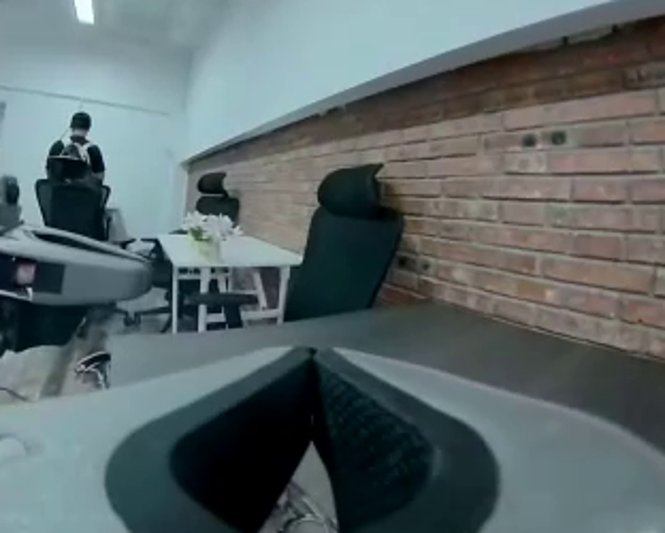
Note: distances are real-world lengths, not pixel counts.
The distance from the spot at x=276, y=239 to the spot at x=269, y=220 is 155 mm.
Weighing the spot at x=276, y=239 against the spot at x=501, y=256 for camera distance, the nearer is the spot at x=501, y=256.
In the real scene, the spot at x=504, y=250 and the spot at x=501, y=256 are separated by 18 mm, point to point.
